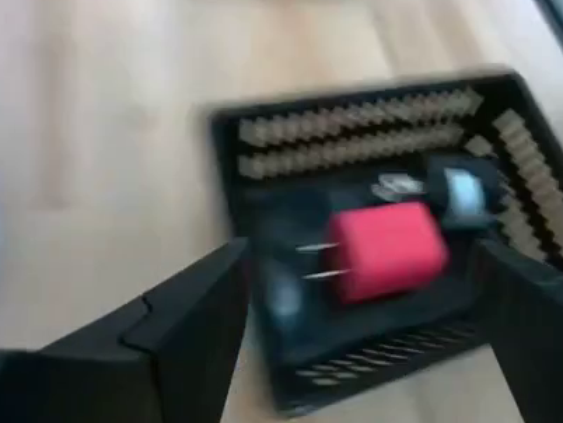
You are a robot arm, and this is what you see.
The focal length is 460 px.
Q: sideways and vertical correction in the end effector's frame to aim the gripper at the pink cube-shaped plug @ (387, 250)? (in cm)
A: Shift 1.7 centimetres right and 3.6 centimetres down.
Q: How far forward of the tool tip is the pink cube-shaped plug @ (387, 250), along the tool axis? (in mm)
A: Approx. 70 millimetres.
